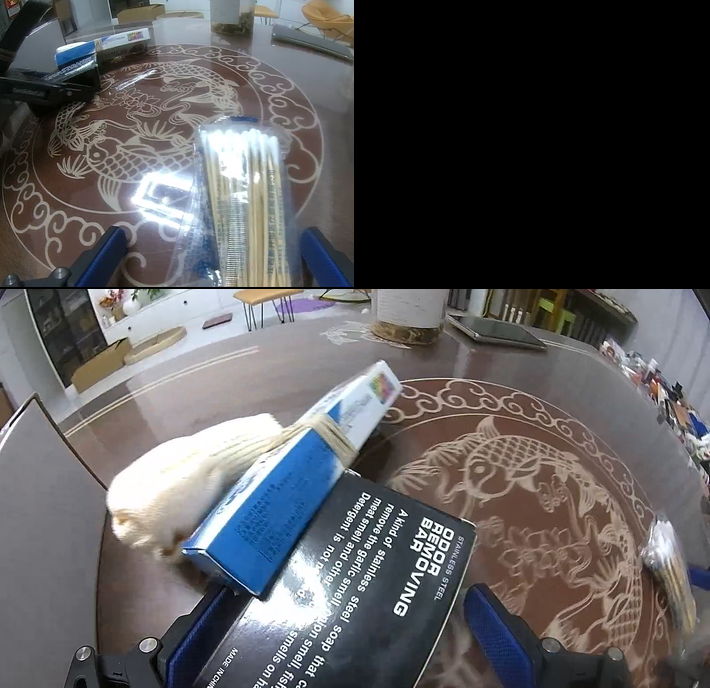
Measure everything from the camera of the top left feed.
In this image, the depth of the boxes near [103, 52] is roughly 0.263 m.
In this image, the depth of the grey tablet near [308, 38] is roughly 0.306 m.
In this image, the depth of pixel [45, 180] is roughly 0.162 m.
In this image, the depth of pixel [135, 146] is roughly 0.169 m.
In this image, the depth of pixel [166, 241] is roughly 0.113 m.
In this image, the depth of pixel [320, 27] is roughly 1.215 m.
